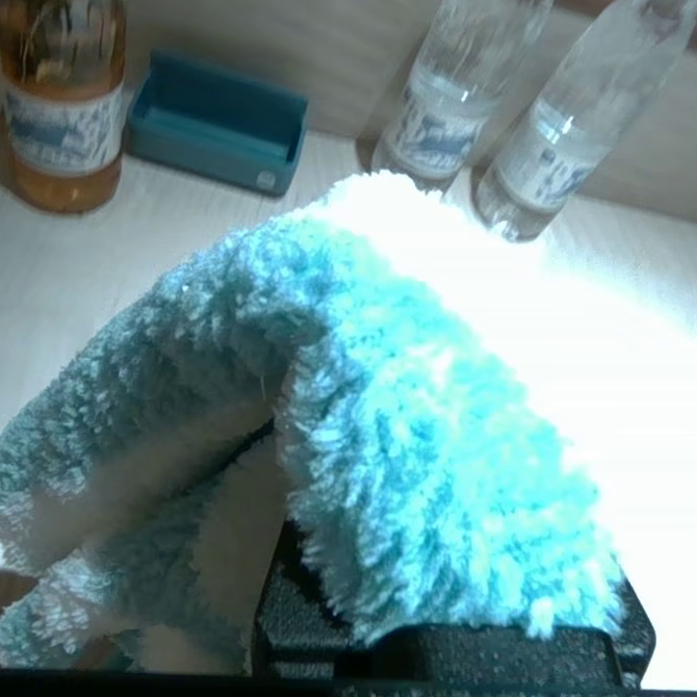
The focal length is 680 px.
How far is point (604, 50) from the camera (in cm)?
41.5
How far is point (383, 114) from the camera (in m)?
0.52
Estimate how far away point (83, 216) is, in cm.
43.2
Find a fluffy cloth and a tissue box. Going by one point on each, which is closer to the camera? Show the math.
Fluffy cloth: at (155, 480), depth ~ 13.1 cm
Tissue box: at (214, 121), depth ~ 49.3 cm
Comparison: 13.1 < 49.3
Closer: fluffy cloth
